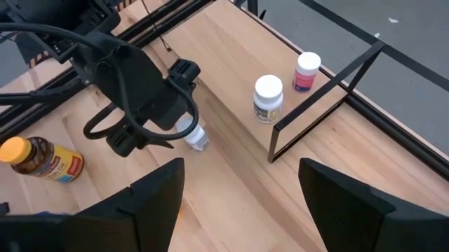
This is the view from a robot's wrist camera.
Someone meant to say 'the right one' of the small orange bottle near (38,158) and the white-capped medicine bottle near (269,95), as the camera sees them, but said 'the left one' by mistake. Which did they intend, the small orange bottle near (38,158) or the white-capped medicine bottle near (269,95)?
the white-capped medicine bottle
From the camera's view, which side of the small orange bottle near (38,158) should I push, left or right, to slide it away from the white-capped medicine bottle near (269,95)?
right
